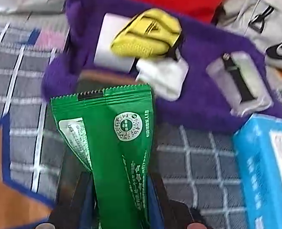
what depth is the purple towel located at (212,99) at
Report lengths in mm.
374
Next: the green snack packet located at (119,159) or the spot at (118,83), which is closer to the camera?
green snack packet located at (119,159)
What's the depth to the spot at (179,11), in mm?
430
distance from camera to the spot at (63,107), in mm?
130
